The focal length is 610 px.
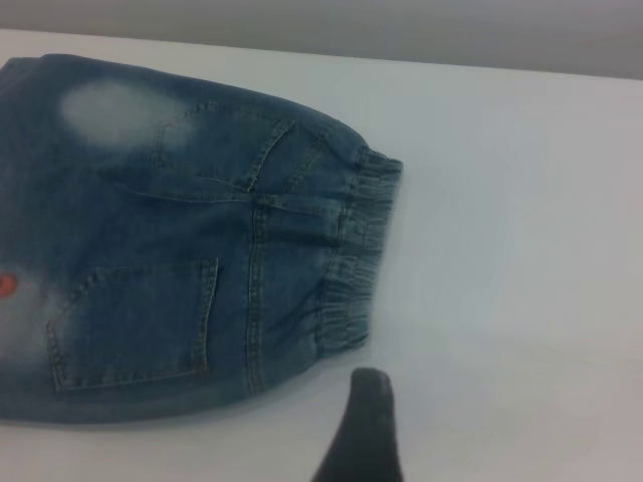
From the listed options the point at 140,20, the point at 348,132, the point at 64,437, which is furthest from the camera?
the point at 140,20

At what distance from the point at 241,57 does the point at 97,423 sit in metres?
0.488

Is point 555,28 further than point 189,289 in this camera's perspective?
Yes

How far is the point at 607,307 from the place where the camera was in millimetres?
509

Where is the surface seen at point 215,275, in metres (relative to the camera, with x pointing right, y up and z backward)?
(-0.085, -0.025, -0.512)

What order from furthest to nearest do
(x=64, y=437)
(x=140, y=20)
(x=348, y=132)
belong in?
(x=140, y=20) > (x=348, y=132) > (x=64, y=437)

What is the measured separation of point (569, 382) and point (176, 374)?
11.76 inches

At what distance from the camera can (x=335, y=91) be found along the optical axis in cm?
71.3

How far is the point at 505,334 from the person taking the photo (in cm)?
49.3

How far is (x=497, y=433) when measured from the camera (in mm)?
444

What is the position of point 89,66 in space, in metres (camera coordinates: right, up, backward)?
(-0.252, 0.200, -0.686)

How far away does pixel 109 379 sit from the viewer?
1.527 ft

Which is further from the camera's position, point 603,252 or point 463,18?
point 463,18

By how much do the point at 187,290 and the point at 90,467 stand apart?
0.486 ft

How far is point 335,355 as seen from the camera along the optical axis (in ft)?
1.586

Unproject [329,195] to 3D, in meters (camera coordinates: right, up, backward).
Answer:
(0.012, 0.050, -0.589)

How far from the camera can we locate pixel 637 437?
1.455 feet

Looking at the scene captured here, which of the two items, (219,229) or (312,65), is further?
(312,65)

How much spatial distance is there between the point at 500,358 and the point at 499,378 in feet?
0.054

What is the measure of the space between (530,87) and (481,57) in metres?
0.130

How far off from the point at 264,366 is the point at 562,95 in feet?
1.518

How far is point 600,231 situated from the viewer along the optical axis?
0.560 meters

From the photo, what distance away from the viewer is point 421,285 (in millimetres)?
524
